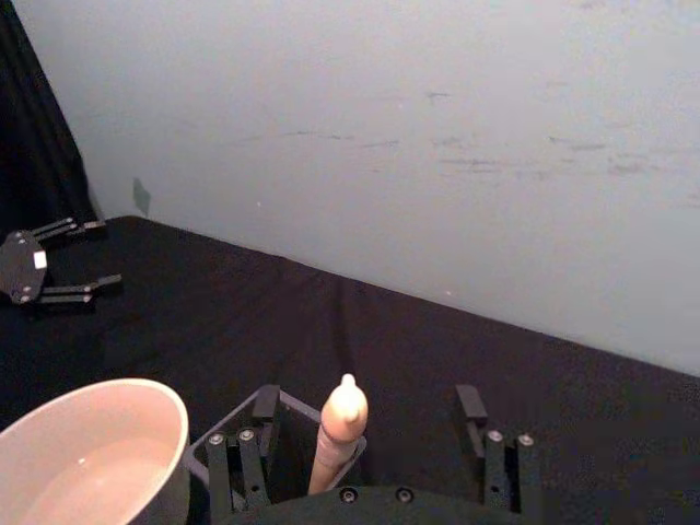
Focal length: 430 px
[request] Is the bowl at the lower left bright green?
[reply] No, the bowl at the lower left is a pale pinkish cream colour.
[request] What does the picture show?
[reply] A black robot gripper is over a dark cloth-covered table with a pale bowl, a dark container and an upright tan object with a rounded top, while another gripper is at the left and a scuffed grey wall stands behind.
[request] Estimate the distance from the camera to the spot seen at (341,427). In inches, please.
[reply] It's roughly 6.1 in from the lens.
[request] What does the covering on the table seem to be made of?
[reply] Dark fabric
